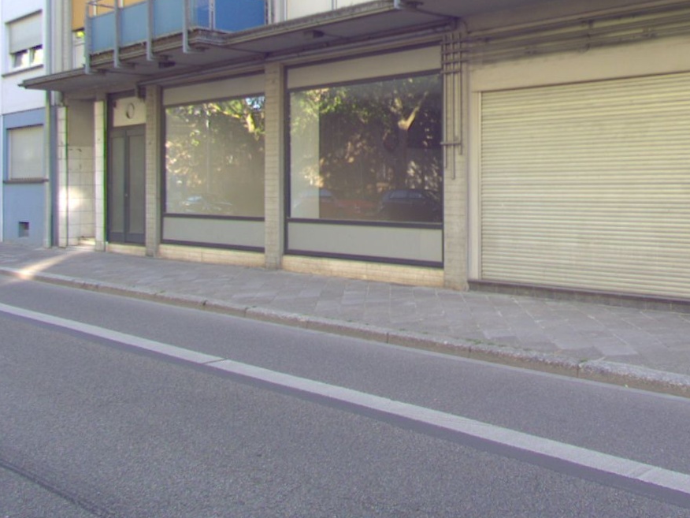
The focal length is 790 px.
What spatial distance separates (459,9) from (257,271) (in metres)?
5.90

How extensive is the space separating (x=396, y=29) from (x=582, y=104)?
10.4 ft

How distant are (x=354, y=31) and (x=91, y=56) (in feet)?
20.1

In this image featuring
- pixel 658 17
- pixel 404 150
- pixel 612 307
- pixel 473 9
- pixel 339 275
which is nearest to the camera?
pixel 658 17

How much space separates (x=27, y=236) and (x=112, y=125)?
527cm

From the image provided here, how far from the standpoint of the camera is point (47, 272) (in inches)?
601

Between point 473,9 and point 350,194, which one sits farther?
point 350,194

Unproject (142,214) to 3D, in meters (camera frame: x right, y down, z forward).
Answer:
(-4.15, -0.94, 16.85)

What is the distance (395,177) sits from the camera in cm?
2070

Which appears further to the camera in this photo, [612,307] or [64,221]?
[64,221]

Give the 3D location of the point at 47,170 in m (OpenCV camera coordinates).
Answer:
(-6.92, -2.06, 19.23)

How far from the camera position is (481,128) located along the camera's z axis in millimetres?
10127

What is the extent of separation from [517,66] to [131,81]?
383 inches

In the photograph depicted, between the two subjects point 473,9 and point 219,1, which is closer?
point 473,9

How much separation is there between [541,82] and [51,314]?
6759 millimetres

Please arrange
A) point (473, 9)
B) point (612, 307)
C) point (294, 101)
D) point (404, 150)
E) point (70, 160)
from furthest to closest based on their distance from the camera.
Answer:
point (404, 150) → point (70, 160) → point (294, 101) → point (473, 9) → point (612, 307)

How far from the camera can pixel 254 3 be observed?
13.0 metres

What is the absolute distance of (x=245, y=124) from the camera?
17.5 metres

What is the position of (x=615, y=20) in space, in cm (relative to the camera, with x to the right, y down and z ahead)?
(311, -264, 857)

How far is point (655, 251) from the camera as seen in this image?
8454 mm

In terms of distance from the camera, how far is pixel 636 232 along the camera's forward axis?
861 cm

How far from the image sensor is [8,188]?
2178 cm

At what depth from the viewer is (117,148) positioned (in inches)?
691
